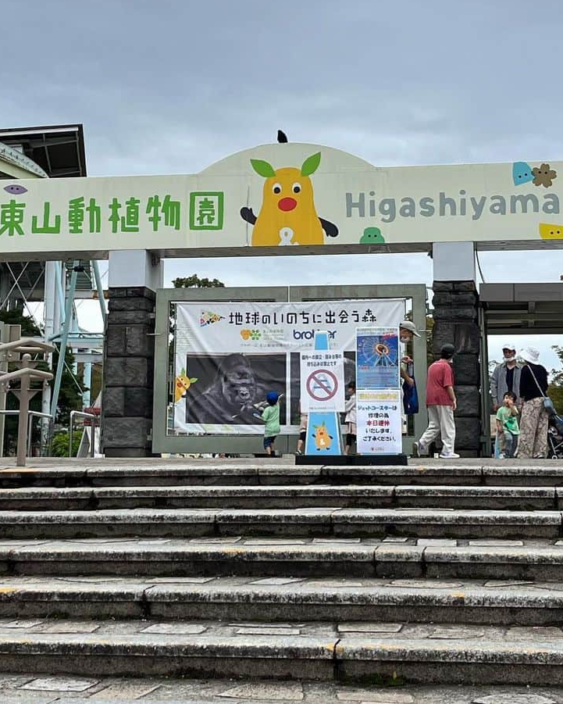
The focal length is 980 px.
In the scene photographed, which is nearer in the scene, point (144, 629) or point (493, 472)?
point (144, 629)

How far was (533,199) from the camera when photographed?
45.8 ft

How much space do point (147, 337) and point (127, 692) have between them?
10221 millimetres

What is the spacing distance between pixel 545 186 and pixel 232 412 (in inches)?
218

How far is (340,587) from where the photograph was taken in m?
5.59

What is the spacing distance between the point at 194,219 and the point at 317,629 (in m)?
10.2

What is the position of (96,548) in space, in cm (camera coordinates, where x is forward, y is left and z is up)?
(648, 123, -130)

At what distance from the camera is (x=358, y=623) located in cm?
529

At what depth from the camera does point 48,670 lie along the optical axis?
504 cm

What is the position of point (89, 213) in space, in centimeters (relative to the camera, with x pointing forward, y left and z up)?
(1496, 291, 209)

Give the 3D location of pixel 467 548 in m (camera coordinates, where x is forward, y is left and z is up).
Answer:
(6.11, -1.18, -1.25)

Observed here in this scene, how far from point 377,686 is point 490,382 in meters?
12.8

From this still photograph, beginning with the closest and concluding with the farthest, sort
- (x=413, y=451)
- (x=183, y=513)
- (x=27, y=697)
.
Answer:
(x=27, y=697) < (x=183, y=513) < (x=413, y=451)

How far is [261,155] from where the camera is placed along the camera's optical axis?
14617 mm

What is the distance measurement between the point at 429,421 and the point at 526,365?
223cm

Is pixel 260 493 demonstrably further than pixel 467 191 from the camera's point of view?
No

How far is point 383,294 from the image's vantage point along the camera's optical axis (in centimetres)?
1378

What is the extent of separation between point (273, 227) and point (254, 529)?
8.19m

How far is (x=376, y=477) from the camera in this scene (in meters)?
8.10

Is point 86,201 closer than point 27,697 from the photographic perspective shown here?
No

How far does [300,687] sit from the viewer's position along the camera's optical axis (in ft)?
15.3

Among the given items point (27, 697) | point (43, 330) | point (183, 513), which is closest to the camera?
point (27, 697)

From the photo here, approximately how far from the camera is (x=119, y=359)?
14570mm
